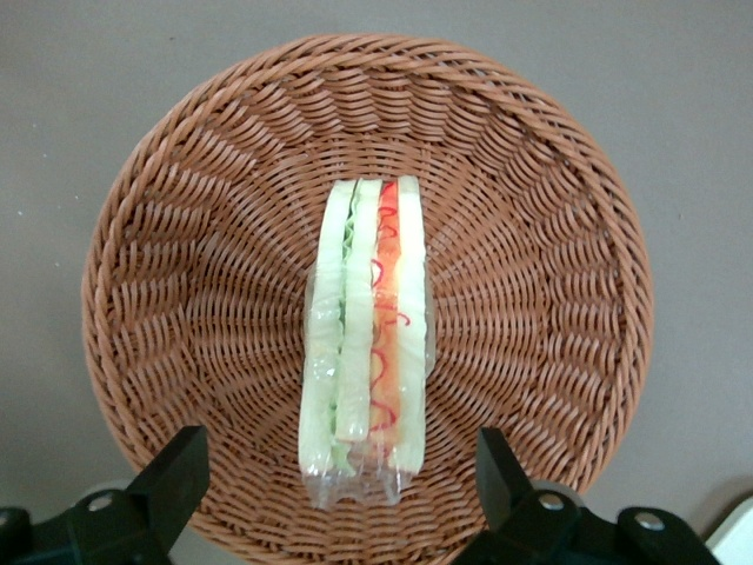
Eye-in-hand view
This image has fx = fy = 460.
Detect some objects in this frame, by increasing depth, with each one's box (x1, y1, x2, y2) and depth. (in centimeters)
- wrapped sandwich: [299, 177, 434, 508], 18.8 cm
- brown wicker basket: [82, 35, 653, 565], 27.0 cm

